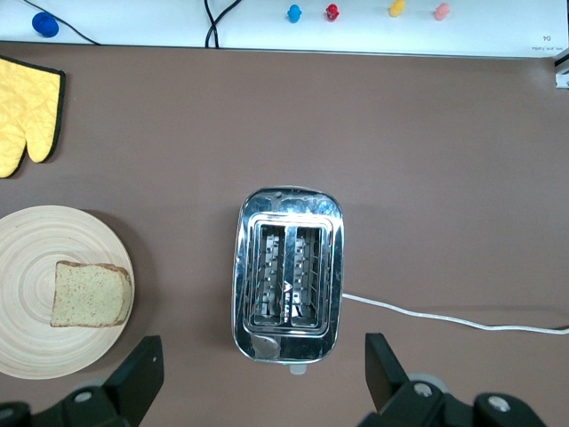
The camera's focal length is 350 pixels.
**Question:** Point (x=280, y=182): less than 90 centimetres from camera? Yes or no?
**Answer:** Yes.

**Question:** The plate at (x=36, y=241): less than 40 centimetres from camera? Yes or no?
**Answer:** No.

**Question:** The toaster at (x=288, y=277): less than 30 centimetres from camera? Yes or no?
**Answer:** No.

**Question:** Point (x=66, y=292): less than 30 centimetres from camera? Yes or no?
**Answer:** No.

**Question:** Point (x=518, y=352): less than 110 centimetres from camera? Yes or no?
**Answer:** Yes.

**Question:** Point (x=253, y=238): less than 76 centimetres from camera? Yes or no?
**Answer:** Yes.

